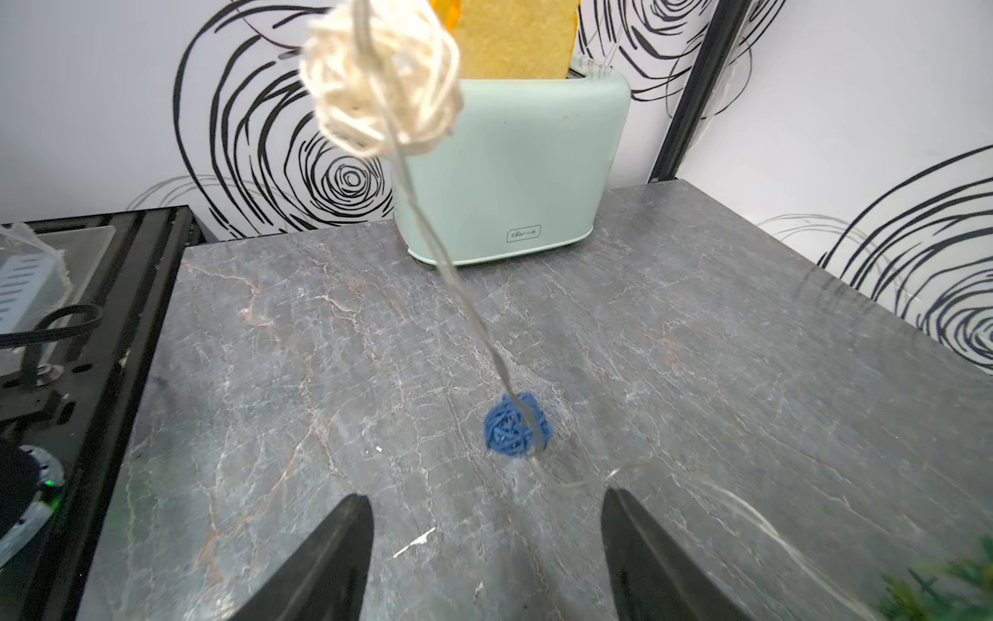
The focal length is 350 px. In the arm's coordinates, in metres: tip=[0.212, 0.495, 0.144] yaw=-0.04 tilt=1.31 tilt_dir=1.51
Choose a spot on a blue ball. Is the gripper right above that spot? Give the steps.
Blue ball: at (517, 425)
Where the gripper would land: (465, 613)
Gap right in the image ≈ 0.032 m
Gap up in the image ≈ 0.101 m
Image right, in the arm's axes = (cos(yaw), sin(yaw)) = (cos(-0.04), sin(-0.04)) = (0.999, -0.040)
Image up, in the arm's axes = (-sin(yaw), cos(yaw)) = (0.040, 0.999)
Move = gap right * image right + gap up * image up = 0.032 * (0.999, -0.040) + 0.101 * (0.040, 0.999) = (0.036, 0.100) m
Goal = tip + move = (0.212, 0.495) + (0.036, 0.100) = (0.248, 0.595) m
Length of the move = sqrt(0.036^2 + 0.100^2) = 0.106 m
Lined up (within 0.02 m)? 0.106 >= 0.02, so no
